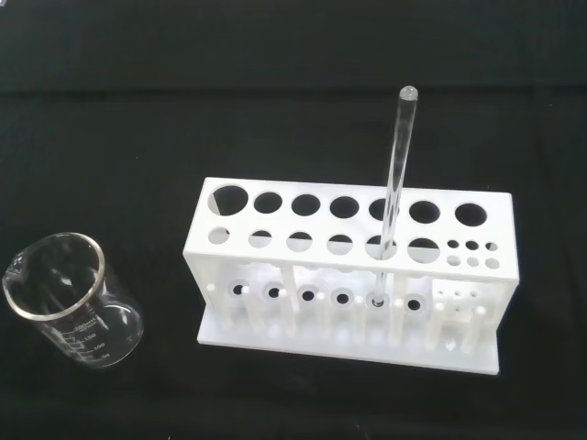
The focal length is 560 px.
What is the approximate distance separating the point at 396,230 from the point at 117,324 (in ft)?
0.716

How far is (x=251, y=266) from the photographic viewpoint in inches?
18.92

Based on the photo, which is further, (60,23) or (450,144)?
(60,23)

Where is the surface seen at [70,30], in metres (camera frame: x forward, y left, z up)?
(0.711, 0.284, 0.239)

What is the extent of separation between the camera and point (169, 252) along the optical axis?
504 millimetres

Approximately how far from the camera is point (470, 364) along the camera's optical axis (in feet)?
1.364

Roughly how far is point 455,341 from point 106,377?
269mm

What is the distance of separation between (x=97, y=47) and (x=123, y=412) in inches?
17.98

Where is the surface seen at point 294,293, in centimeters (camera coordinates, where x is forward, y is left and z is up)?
(42.6, 0.1, -5.6)

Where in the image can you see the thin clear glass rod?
(397, 183)

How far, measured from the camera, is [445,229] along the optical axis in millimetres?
387

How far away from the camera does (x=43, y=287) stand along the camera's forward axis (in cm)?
40.9

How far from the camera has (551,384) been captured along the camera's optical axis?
16.09 inches

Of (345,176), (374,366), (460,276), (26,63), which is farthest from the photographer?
(26,63)

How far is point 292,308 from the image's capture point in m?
0.415

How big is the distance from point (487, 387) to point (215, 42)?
0.488m

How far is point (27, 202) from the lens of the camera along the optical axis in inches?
21.70

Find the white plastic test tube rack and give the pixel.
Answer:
(353, 274)

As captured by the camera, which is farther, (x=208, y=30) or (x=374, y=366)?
(x=208, y=30)
